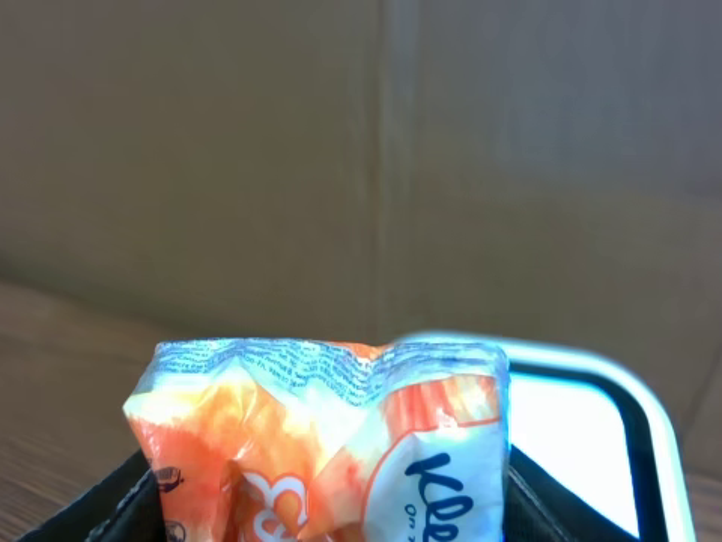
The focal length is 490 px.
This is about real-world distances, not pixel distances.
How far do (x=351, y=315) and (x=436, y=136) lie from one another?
110 mm

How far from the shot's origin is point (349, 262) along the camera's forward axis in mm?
255

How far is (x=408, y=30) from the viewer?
19.1cm

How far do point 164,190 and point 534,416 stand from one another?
0.229 metres

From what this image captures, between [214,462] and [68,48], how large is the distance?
27.5 centimetres

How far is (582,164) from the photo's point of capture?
193 millimetres

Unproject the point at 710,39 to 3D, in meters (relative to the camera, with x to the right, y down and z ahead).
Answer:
(0.111, -0.074, 0.162)

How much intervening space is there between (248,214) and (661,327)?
202 mm

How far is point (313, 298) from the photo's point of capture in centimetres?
27.5

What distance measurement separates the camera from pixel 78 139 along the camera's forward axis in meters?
0.284

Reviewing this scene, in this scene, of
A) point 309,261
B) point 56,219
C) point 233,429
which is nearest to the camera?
point 233,429

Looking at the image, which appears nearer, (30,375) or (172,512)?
(172,512)

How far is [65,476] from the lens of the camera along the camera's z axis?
0.750ft

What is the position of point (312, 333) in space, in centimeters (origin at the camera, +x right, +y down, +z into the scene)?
(-2.9, 3.7, 28.8)

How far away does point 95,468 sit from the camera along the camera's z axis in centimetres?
23.2

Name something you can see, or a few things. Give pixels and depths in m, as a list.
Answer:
- orange tissue pack (327,437): 0.068 m
- white scanner (591,437): 0.145 m

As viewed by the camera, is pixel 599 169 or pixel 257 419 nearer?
pixel 257 419

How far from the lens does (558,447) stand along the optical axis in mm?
144
